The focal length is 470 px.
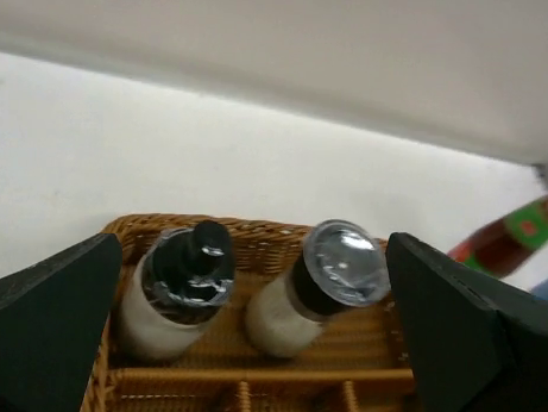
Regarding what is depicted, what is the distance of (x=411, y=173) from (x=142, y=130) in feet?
1.197

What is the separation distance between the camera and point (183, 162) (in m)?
0.491

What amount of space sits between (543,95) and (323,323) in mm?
550

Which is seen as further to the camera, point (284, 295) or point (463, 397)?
point (284, 295)

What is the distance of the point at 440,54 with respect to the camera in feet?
1.946

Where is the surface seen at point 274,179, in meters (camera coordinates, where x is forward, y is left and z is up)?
(0.529, 0.000, 0.031)

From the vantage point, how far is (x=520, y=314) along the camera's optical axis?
81mm

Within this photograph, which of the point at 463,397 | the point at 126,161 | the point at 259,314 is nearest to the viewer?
the point at 463,397

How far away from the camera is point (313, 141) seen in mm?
596

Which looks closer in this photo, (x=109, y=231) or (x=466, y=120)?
(x=109, y=231)

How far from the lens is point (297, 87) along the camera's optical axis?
612 mm

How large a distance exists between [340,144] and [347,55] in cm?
11.4

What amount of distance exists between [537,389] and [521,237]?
0.400 metres

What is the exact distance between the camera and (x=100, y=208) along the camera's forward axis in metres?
0.420

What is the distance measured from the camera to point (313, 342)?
382 millimetres

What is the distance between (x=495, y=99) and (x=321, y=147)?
28.5cm

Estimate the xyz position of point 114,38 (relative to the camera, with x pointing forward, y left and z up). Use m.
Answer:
(0.519, 0.182, 0.191)

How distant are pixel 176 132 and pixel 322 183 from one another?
0.181 metres

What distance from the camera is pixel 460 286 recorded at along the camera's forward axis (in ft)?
0.316

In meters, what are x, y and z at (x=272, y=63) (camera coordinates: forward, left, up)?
(0.575, 0.001, 0.178)

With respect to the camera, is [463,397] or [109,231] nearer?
[463,397]

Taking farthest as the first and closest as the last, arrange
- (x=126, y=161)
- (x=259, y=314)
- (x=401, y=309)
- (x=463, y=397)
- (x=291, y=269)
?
(x=126, y=161)
(x=259, y=314)
(x=291, y=269)
(x=401, y=309)
(x=463, y=397)

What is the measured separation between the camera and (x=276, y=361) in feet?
1.292
